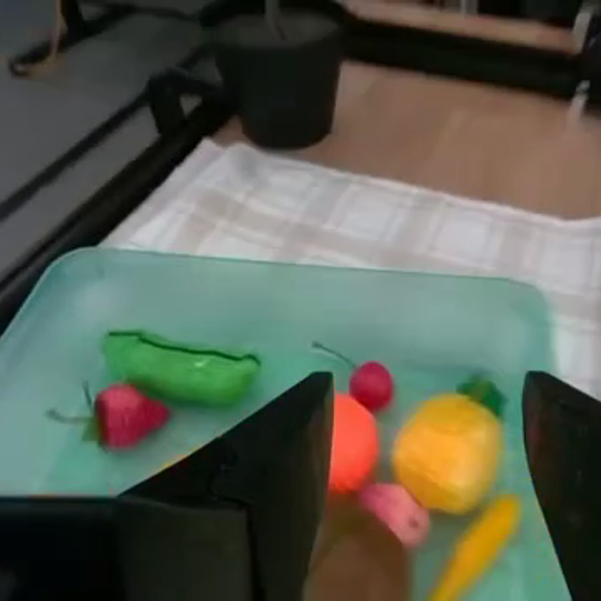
1. Suppose a toss meant for the kiwi hit the strawberry at (127, 414) instead. Did it go wide to the right or left of the target, as seen by the camera?
a) left
b) right
a
2. If I flick the carrot sideways toward whichever left-or-right border of the image is closest, does it go right or left?
a) right
b) left
a
3. To tow the carrot further from the centre of the photo, which side of it should the rope be tied to, right or left?
a) left
b) right
b
4. From the camera's view, is the claim 'the kiwi is not right of the lemon' mistaken?
a) yes
b) no
b
5. After trading the spots of the lemon and the strawberry at (127, 414), which way would the strawberry at (127, 414) have moved in the picture, left or right?
a) left
b) right
b
6. Would pulling the green pea pod to the left bring it closer to the centre of the photo?
a) yes
b) no
b
